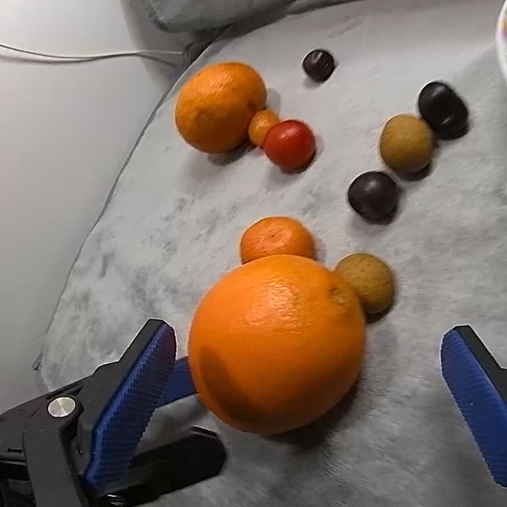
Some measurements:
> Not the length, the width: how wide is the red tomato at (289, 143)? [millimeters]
About 31 mm
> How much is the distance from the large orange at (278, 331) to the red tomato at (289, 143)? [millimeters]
About 133 mm
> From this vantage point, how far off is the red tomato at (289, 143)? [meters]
About 0.227 m
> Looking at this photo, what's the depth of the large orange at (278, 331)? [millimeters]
About 121 mm
